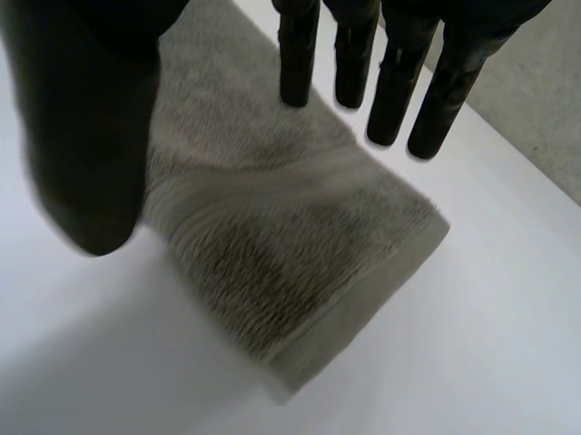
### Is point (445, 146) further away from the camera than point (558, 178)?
no

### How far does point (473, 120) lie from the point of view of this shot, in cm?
53.7

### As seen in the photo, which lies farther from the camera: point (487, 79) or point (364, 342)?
point (487, 79)

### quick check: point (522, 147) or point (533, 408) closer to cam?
point (533, 408)

